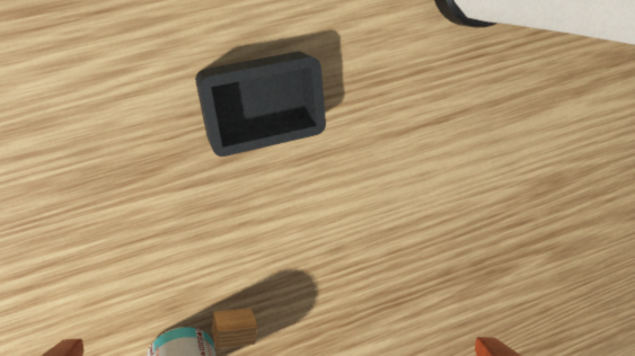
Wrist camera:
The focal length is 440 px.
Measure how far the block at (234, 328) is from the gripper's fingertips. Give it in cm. 34.4 centimetres
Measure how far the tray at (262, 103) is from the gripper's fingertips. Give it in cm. 28.6 centimetres
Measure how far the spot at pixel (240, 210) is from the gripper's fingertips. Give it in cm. 30.8 centimetres
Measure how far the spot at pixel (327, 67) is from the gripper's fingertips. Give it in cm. 30.8 centimetres
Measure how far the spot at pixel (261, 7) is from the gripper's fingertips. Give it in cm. 29.3 centimetres
